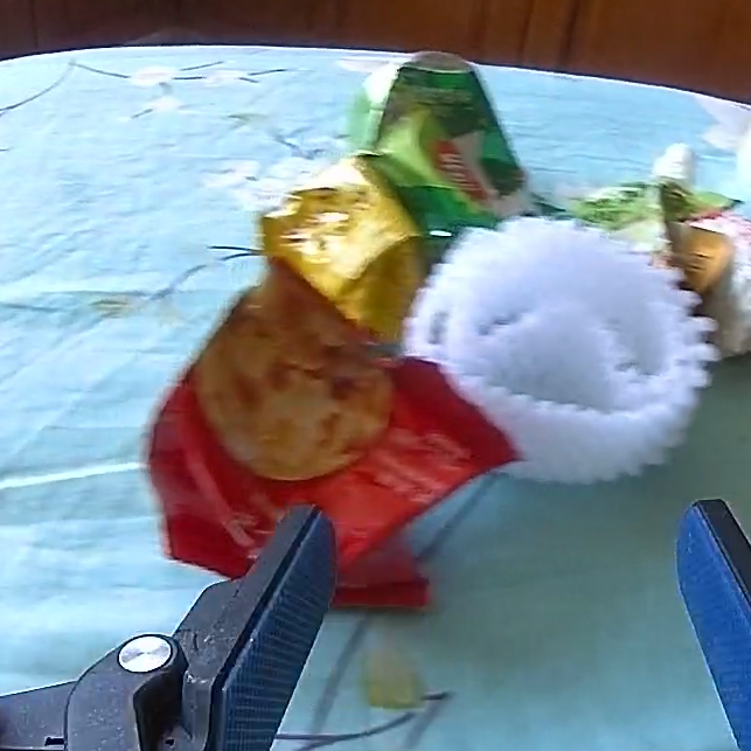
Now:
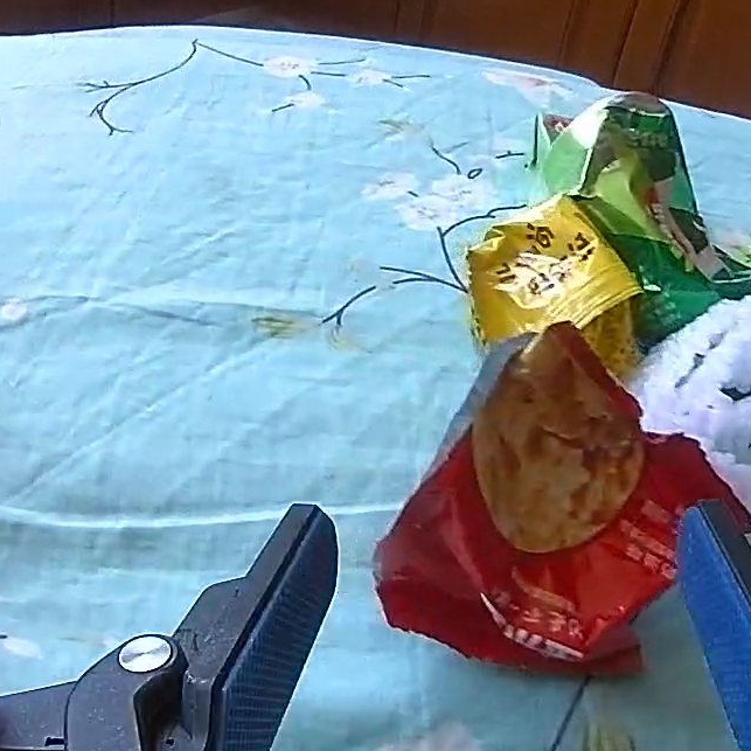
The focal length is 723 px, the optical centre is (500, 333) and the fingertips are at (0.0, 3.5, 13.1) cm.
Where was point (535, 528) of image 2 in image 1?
[283, 457]
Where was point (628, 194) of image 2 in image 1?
[414, 147]
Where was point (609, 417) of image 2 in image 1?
[346, 346]
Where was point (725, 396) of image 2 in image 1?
[484, 324]
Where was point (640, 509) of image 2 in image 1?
[391, 437]
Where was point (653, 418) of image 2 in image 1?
[405, 349]
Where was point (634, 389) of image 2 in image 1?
[404, 325]
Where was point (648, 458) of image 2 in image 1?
[396, 385]
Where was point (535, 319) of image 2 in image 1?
[320, 271]
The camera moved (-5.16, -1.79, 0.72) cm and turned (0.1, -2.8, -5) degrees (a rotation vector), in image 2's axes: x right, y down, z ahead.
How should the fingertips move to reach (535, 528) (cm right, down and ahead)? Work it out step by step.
Match in image 1: (283, 457)
Lens distortion: small
With the camera's turn undone = (283, 457) rotated by (-0.1, 2.8, 5) degrees = (311, 439)
Parallax in x = 311 - 535 = -224 px
Pixels from centre = 311 - 500 = -189 px
Depth = (focal length · move right - pixels from centre · move ahead) / parallax = (723 · (-5.16) - (-189) · 0.72) / (-224) = (-3730.68 - (-136.08)) / (-224) = -3594.6 / (-224) = 16.0 cm
Right of the camera = (x - centre x) · depth / focal length = (535 - 500) · 16.0 / 723 = 0.8 cm
Down from the camera = (y - centre y) · depth / focal length = (528 - 333) · 16.0 / 723 = 4.3 cm
From the fingertips = (right, down, depth) - fingertips = (0.8, 4.3, 16.0) - (0.0, 3.5, 13.1) = (0.8, 0.8, 2.9) cm
Would closing now pinch that exact spot? no
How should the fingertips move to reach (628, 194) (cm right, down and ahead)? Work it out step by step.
Match in image 1: (414, 147)
Lens distortion: small
With the camera's turn undone = (414, 147) rotated by (-0.1, 2.8, 5) degrees = (466, 144)
Parallax in x = 466 - 628 = -162 px
Pixels from centre = 466 - 500 = -34 px
Depth = (focal length · move right - pixels from centre · move ahead) / parallax = (723 · (-5.16) - (-34) · 0.72) / (-162) = (-3730.68 - (-24.48)) / (-162) = -3706.2 / (-162) = 22.9 cm
Right of the camera ≈ 4.2 cm
Down from the camera ≈ -4.5 cm
From the fingertips = (right, down, depth) - fingertips = (4.2, -4.5, 22.9) - (0.0, 3.5, 13.1) = (4.2, -8.0, 9.8) cm
Would closing now pinch that exact spot? no
